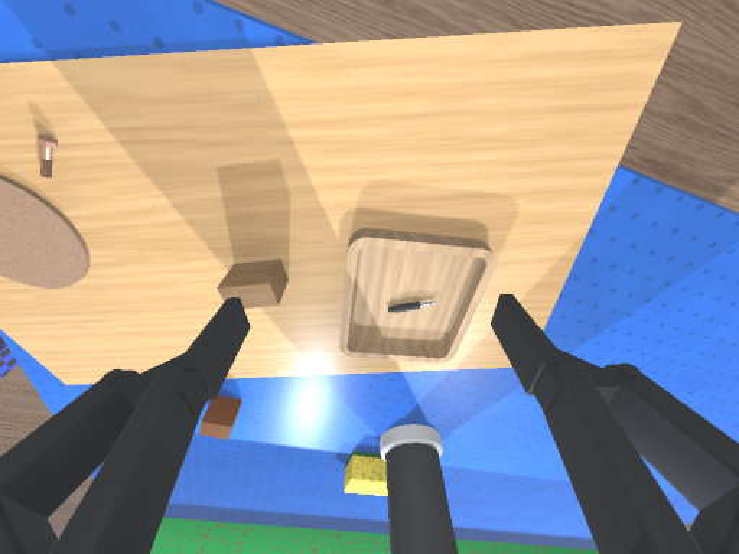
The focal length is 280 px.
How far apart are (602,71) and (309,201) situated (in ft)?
0.630

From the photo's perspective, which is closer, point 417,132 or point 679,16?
point 417,132

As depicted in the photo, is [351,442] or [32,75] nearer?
[32,75]

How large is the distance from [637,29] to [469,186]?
110 millimetres

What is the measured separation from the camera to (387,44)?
15.0 cm

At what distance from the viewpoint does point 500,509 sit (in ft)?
2.013

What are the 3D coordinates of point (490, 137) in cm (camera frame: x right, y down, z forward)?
(7.7, -8.9, 17.7)

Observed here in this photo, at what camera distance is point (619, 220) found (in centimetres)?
21.3

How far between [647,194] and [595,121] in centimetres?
7.7

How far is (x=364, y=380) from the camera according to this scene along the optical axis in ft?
1.079

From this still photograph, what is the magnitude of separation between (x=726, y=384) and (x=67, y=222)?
70.3cm

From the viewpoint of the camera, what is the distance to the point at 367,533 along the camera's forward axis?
70.7 cm

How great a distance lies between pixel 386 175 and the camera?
19.0cm

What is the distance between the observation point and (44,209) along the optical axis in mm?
197

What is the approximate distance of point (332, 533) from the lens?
2.250ft

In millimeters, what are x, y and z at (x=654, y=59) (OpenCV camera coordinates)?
(160, -122, 155)

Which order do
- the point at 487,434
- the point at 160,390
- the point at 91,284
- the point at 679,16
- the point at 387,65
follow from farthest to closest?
the point at 679,16, the point at 487,434, the point at 91,284, the point at 387,65, the point at 160,390
